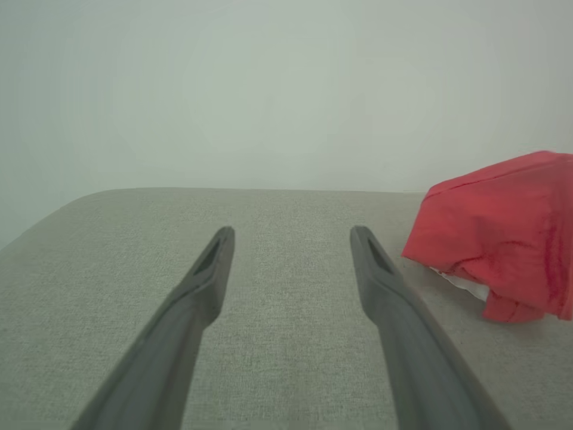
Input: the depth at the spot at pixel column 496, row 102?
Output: 60.7 centimeters.
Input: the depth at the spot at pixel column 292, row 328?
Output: 23.1 centimeters.
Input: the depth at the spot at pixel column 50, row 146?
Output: 62.0 centimeters.
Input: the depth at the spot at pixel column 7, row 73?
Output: 55.7 centimeters.
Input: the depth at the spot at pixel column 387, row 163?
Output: 65.9 centimeters.
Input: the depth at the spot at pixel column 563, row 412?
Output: 18.2 centimeters.
